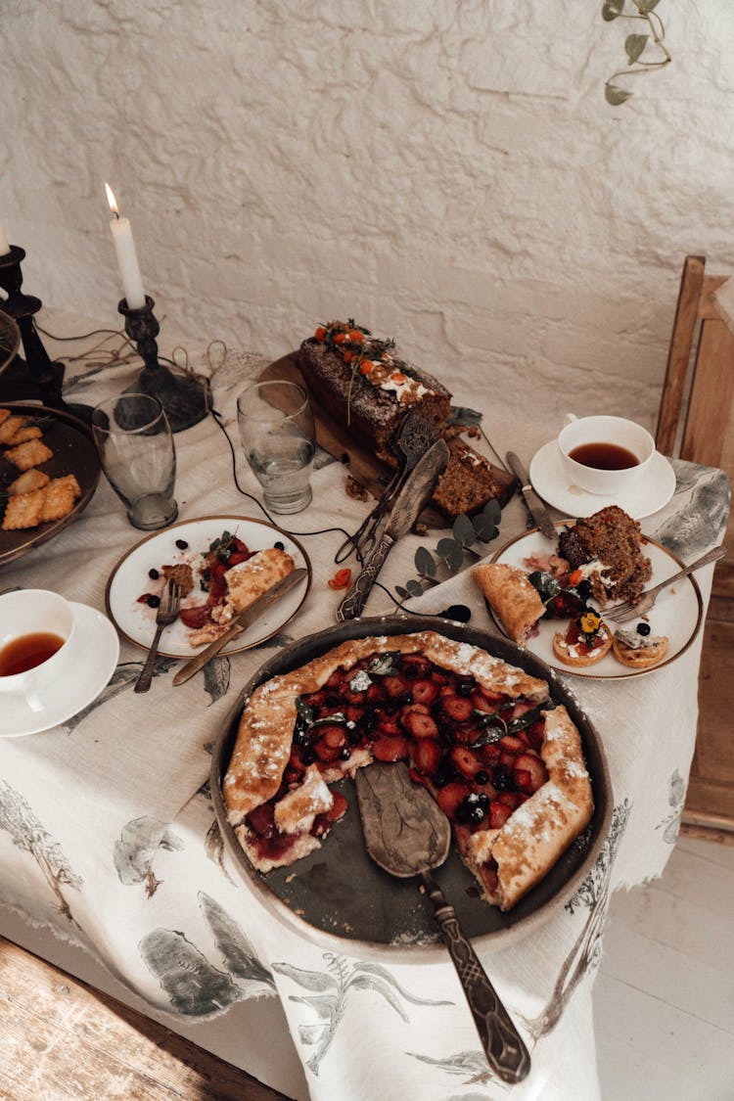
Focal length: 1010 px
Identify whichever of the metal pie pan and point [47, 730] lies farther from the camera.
point [47, 730]

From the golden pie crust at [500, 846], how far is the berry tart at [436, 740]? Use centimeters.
11.0

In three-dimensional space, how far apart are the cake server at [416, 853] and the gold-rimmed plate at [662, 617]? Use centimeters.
34.5

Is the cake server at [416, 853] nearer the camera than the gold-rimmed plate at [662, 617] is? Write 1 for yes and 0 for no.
1

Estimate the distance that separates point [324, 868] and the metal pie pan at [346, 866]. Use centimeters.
1.7

